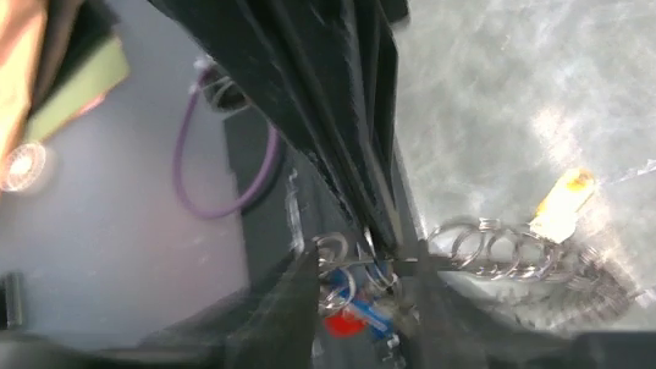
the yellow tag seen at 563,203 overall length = 5.9 centimetres
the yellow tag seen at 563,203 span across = 2.5 centimetres
